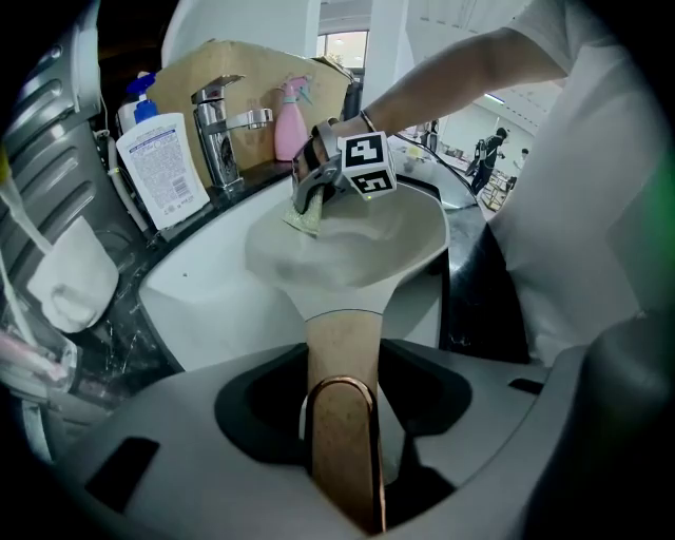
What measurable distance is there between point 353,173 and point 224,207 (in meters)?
0.196

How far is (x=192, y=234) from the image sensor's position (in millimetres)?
174

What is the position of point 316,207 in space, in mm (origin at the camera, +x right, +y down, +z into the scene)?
(-41, -111, 284)

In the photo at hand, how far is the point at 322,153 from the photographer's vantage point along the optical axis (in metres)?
0.210

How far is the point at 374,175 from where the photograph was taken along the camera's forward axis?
199 millimetres

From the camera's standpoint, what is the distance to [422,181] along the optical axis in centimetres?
30.5

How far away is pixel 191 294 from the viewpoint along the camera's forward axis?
0.184 metres

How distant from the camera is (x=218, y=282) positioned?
0.668 ft

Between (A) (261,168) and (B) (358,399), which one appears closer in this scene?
(B) (358,399)

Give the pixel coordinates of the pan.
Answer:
[360, 248]

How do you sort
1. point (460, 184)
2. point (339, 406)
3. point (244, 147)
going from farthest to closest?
point (460, 184) → point (244, 147) → point (339, 406)

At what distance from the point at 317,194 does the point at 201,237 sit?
8.08 inches

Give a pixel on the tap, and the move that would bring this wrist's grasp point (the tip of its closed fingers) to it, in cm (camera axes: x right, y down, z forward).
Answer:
(219, 136), offset (-20.2, -26.6, 6.9)

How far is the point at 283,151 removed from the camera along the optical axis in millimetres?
324

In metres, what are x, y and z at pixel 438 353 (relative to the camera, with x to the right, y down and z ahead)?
(0.045, 0.039, 0.060)

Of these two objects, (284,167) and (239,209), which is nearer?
(239,209)

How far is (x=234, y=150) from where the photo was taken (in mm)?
261

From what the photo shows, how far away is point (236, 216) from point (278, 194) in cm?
10.2

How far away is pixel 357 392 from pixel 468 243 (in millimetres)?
206
